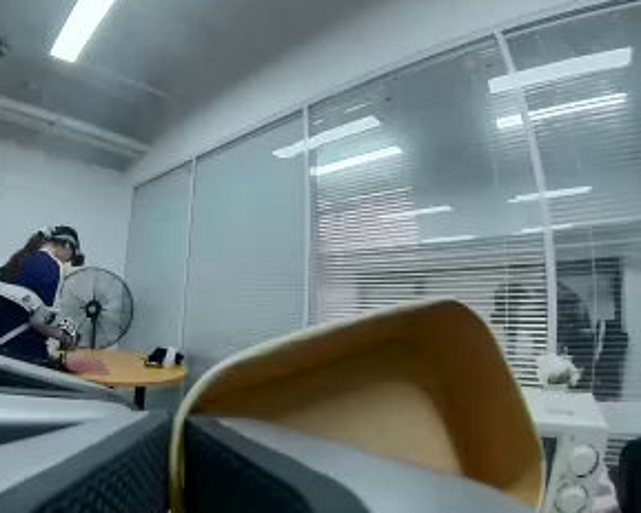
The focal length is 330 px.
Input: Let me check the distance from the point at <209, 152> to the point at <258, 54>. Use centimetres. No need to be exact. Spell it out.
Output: eighty-four centimetres
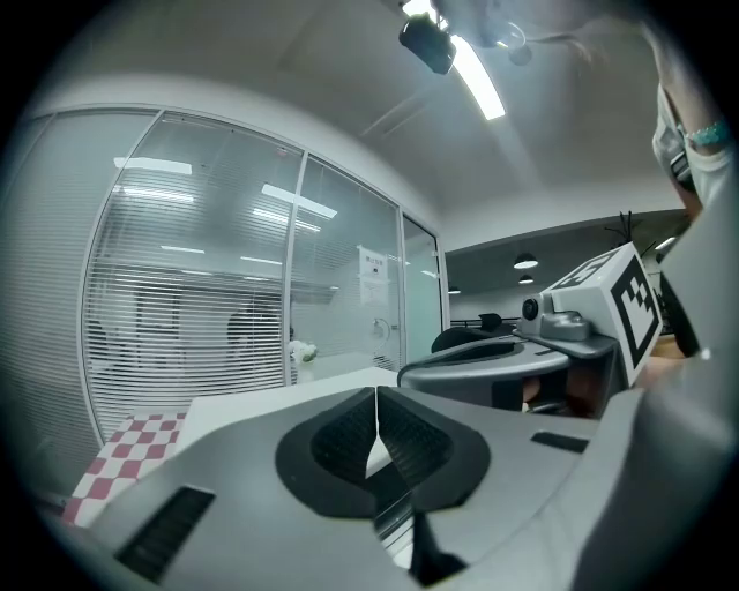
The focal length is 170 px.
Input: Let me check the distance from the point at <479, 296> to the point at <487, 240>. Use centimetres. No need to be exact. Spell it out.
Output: two hundred ninety-five centimetres
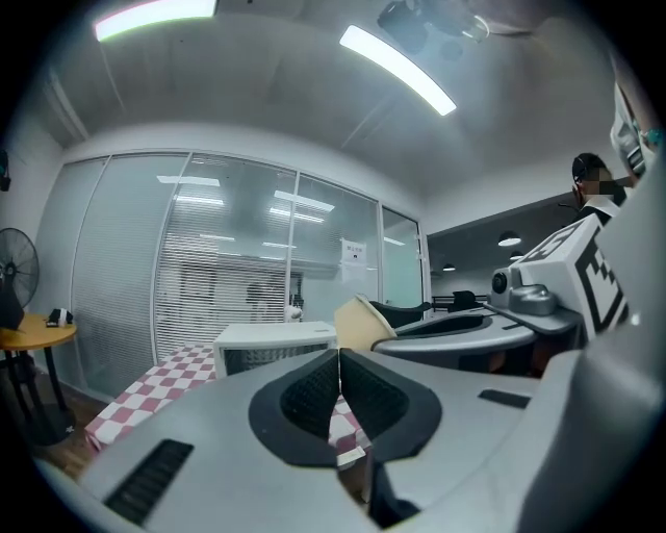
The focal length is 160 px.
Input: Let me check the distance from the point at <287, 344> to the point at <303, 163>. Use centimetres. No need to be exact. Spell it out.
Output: one hundred seventy-two centimetres
